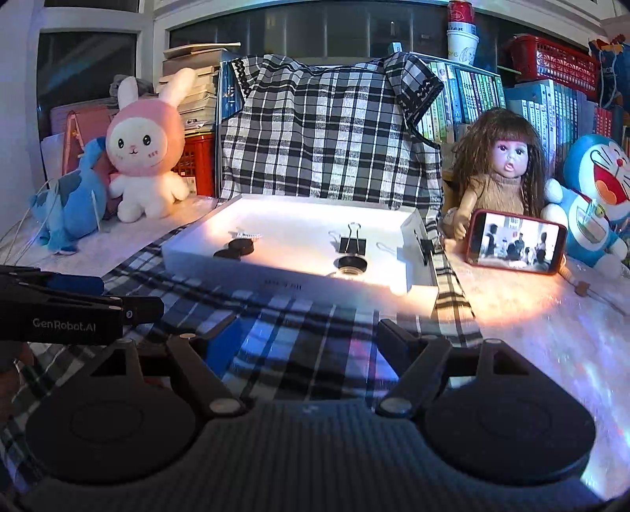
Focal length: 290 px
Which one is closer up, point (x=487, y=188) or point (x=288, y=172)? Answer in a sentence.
Of point (x=487, y=188) and point (x=288, y=172), the lower depth value goes to point (x=487, y=188).
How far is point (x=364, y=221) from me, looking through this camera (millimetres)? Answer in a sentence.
The camera sees point (x=364, y=221) at a depth of 461mm.
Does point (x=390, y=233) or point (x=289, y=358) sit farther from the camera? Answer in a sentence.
Given point (x=390, y=233) and point (x=289, y=358), the farther one from the lens is point (x=390, y=233).
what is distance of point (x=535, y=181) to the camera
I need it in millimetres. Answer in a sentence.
The range from the camera to point (x=535, y=181) is 353mm.
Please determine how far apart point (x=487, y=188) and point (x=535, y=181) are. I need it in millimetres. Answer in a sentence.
Point (x=487, y=188) and point (x=535, y=181) sit about 88mm from each other.
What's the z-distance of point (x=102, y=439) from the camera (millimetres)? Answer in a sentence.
The distance from the camera to point (x=102, y=439) is 37mm.
